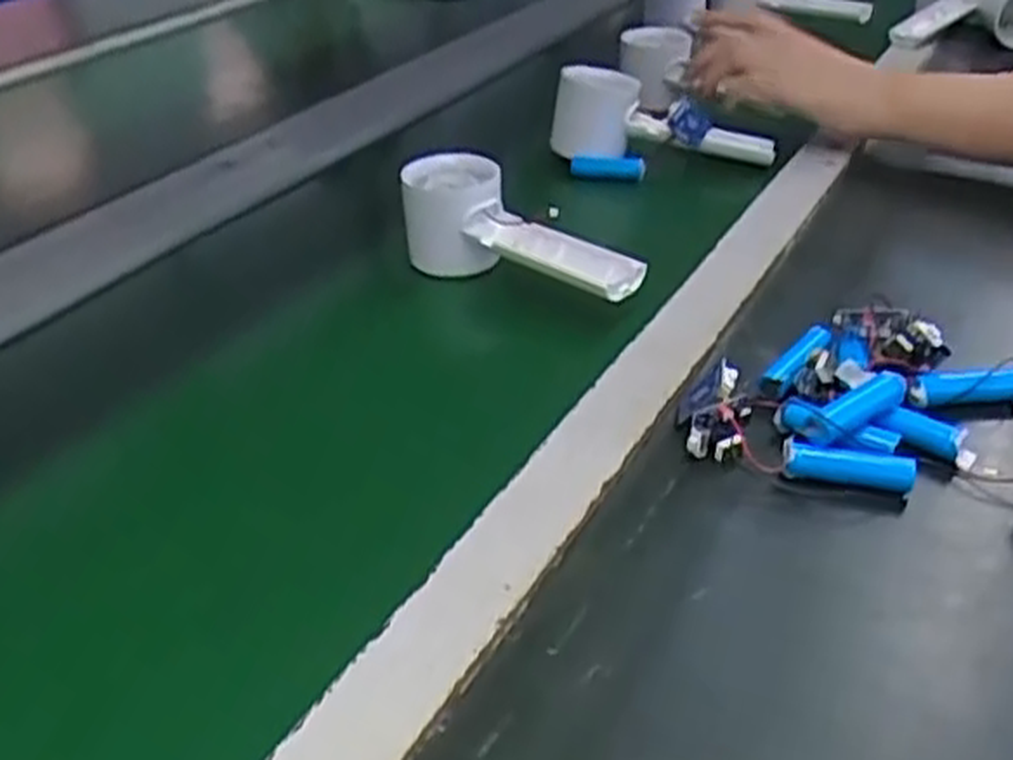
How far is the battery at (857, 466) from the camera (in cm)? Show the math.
Endpoints: (783, 457), (916, 476)
Actual span ≈ 5.5 cm
Apparent span = √((916 − 783)² + (476 − 457)²) = 134 px
Focal length ≈ 1000 px
Depth = focal length × actual span ÷ apparent span = 1000 × 5.5 ÷ 134 = 41.0 cm
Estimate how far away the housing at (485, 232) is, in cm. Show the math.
Endpoints: (406, 229), (646, 263)
Actual span ≈ 13.3 cm
Apparent span = √((646 − 406)² + (263 − 229)²) = 242 px
Depth = focal length × actual span ÷ apparent span = 1000 × 13.3 ÷ 242 = 55.0 cm
